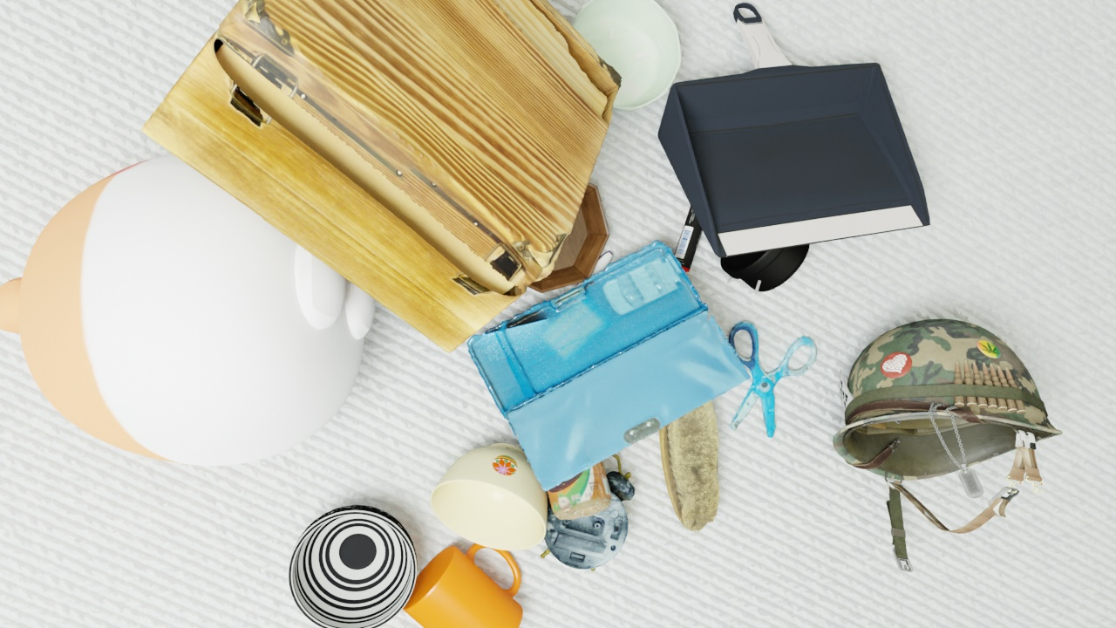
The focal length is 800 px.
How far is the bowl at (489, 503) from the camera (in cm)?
80.2
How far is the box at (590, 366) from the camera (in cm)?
78.4
